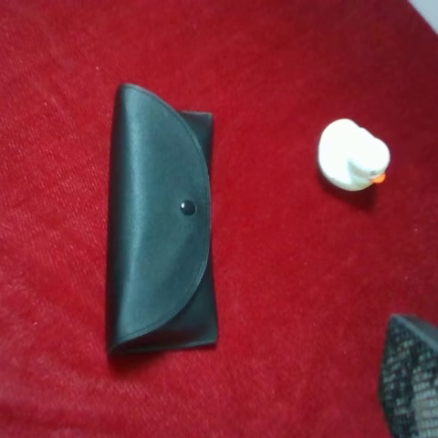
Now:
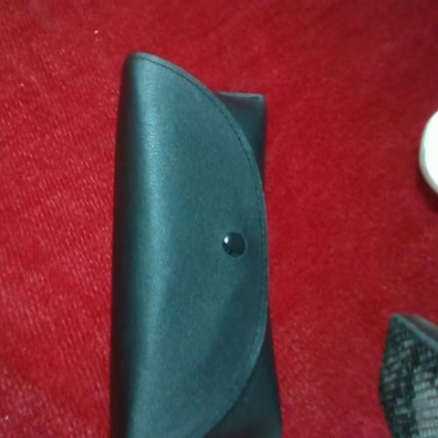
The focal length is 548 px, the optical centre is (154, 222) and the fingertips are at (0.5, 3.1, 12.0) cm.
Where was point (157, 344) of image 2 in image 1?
[137, 267]
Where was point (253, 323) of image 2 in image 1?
[199, 258]
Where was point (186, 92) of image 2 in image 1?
[158, 110]
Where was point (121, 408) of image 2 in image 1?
[113, 308]
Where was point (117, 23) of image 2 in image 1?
[111, 62]
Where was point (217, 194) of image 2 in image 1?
[177, 175]
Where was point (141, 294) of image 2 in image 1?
[127, 236]
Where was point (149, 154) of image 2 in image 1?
[133, 149]
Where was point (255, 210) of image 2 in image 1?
[202, 186]
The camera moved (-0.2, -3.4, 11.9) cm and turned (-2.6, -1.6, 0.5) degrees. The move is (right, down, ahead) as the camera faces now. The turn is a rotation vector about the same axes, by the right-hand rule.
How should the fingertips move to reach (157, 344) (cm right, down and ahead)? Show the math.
In image 1: (137, 267)
Lens distortion: small
Corrected for the turn = (137, 267) rotated by (2.6, 1.6, -0.5) degrees = (153, 242)
Shift in y = 242 - 344 = -102 px
Pixels from centre = 242 - 222 = 20 px
Depth = (focal length * move down - pixels from centre * move ahead) / shift = (548 * (-3.4) - 20 * 11.9) / (-102) = (-1863.2 - 238) / (-102) = -2101.2 / (-102) = 20.6 cm
Right of the camera = (x - centre x) * depth / focal length = (157 - 154) * 20.6 / 548 = 0.1 cm
Down from the camera = (y - centre y) * depth / focal length = (344 - 222) * 20.6 / 548 = 4.6 cm
From the fingertips = (right, down, depth) - fingertips = (0.1, 4.6, 20.6) - (0.5, 3.1, 12.0) = (-0.4, 1.5, 8.6) cm
Between the fingers? no
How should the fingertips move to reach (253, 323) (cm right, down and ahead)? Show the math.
In image 1: (199, 258)
Lens distortion: small
Corrected for the turn = (199, 258) rotated by (2.6, 1.6, -0.5) degrees = (215, 233)
Shift in y = 233 - 323 = -90 px
Pixels from centre = 233 - 222 = 11 px
Depth = (focal length * move down - pixels from centre * move ahead) / shift = (548 * (-3.4) - 11 * 11.9) / (-90) = (-1863.2 - 130.9) / (-90) = -1994.1 / (-90) = 22.2 cm
Right of the camera = (x - centre x) * depth / focal length = (253 - 154) * 22.2 / 548 = 4.0 cm
Down from the camera = (y - centre y) * depth / focal length = (323 - 222) * 22.2 / 548 = 4.1 cm
From the fingertips = (right, down, depth) - fingertips = (4.0, 4.1, 22.2) - (0.5, 3.1, 12.0) = (3.5, 1.0, 10.2) cm
Between the fingers? no
